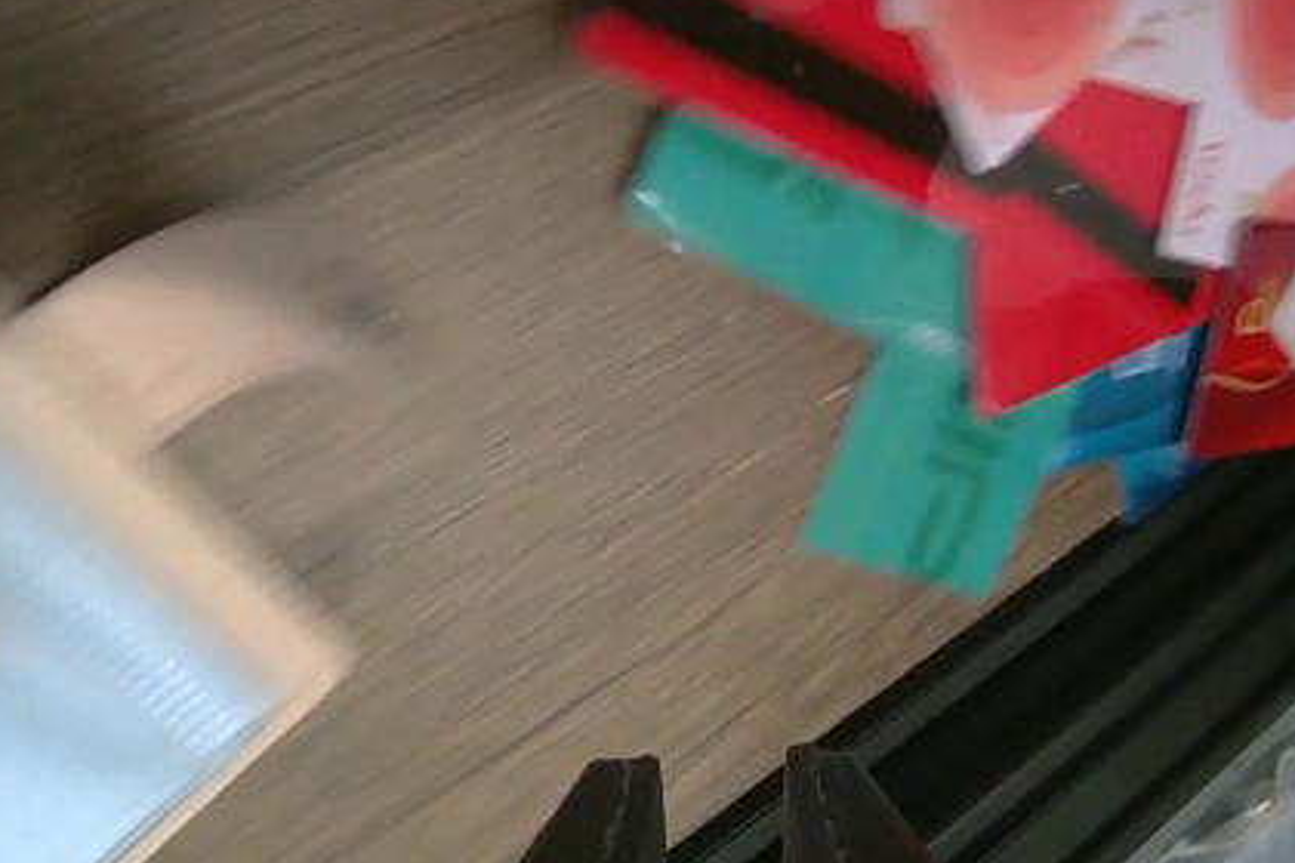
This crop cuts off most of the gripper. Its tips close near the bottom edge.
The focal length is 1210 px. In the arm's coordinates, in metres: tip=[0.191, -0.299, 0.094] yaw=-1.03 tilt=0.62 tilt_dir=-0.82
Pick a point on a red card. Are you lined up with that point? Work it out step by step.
Red card: pixel (738, 4)
Spot straight below the gripper: (355, 484)
Gap right in the picture ≈ 0.060 m
Gap up in the picture ≈ 0.061 m
Picture right, in the arm's axes = (cos(yaw), sin(yaw)) = (cos(-1.03), sin(-1.03)) = (0.515, -0.857)
Picture up, in the arm's axes = (-sin(yaw), cos(yaw)) = (0.857, 0.515)
Move = gap right * picture right + gap up * picture up = 0.060 * (0.515, -0.857) + 0.061 * (0.857, 0.515) = (0.083, -0.020) m
Target = tip + move = (0.191, -0.299) + (0.083, -0.020) = (0.274, -0.319) m
Length of the move = sqrt(0.083^2 + (-0.020)^2) = 0.085 m
Lined up (within 0.02 m)? 0.085 >= 0.02, so no
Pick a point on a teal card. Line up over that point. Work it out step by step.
Teal card: pixel (929, 491)
Spot straight below the gripper: (355, 484)
Gap right in the picture ≈ 0.107 m
Gap up in the picture ≈ -0.027 m
Picture right, in the arm's axes = (cos(yaw), sin(yaw)) = (cos(-1.03), sin(-1.03)) = (0.515, -0.857)
Picture up, in the arm's axes = (-sin(yaw), cos(yaw)) = (0.857, 0.515)
Move = gap right * picture right + gap up * picture up = 0.107 * (0.515, -0.857) + (-0.027) * (0.857, 0.515) = (0.032, -0.106) m
Target = tip + move = (0.191, -0.299) + (0.032, -0.106) = (0.223, -0.405) m
Length of the move = sqrt(0.032^2 + (-0.106)^2) = 0.111 m
Already lined up (within 0.02 m)? 0.111 >= 0.02, so no
